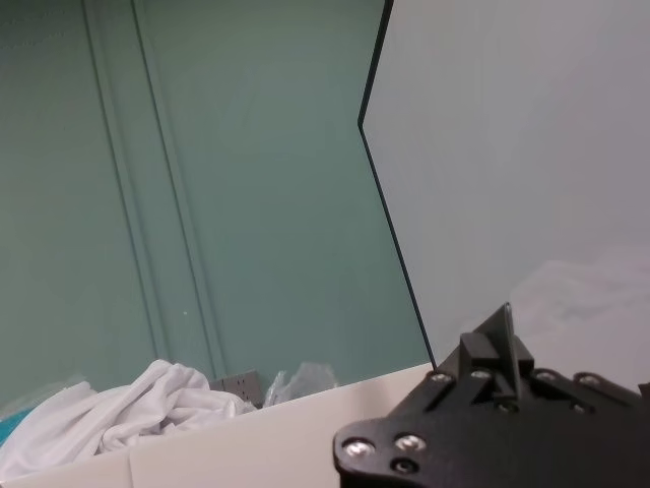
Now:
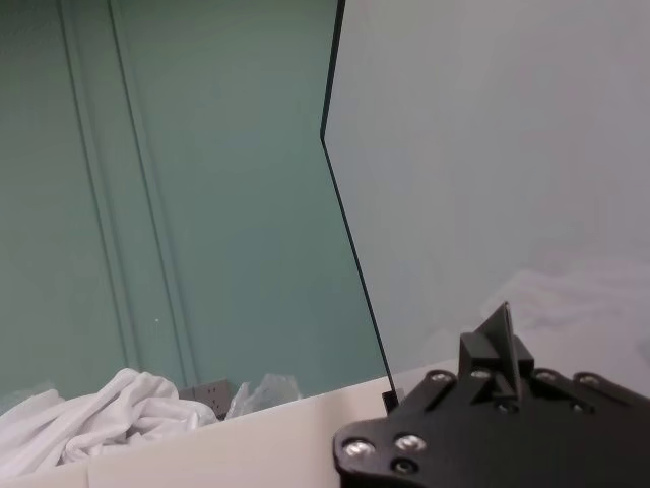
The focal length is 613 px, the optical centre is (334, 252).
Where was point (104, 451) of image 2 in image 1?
[140, 441]
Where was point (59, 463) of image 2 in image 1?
[97, 452]
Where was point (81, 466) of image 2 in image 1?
[121, 455]
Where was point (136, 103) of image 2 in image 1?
[160, 96]
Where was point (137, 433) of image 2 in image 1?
[171, 424]
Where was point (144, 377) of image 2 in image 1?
[177, 368]
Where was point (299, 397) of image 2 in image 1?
[335, 385]
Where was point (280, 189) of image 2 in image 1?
[304, 181]
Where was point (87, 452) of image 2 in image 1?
[124, 442]
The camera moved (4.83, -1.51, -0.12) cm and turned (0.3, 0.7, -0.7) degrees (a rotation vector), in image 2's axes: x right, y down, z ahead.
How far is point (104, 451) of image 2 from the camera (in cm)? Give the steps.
Match in image 1: (140, 441)
Lens distortion: small
With the camera's turn undone = (140, 441) rotated by (-0.3, -0.7, 0.7) degrees = (129, 443)
Shift in x = 129 - 104 = 25 px
Pixels from centre = 129 - 334 = -205 px
Depth = (focal length · move right - pixels from centre · move ahead) / shift = (613 · 4.83 - (-205) · (-0.12)) / 25 = (2960.79 - 24.6) / 25 = 2936.19 / 25 = 117.4 cm
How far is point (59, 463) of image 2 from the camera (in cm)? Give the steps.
Match in image 1: (97, 452)
Lens distortion: small
With the camera's turn undone = (97, 452) rotated by (-0.3, -0.7, 0.7) degrees = (85, 454)
Shift in x = 85 - 59 = 26 px
Pixels from centre = 85 - 334 = -249 px
Depth = (focal length · move right - pixels from centre · move ahead) / shift = (613 · 4.83 - (-249) · (-0.12)) / 26 = (2960.79 - 29.88) / 26 = 2930.91 / 26 = 112.7 cm
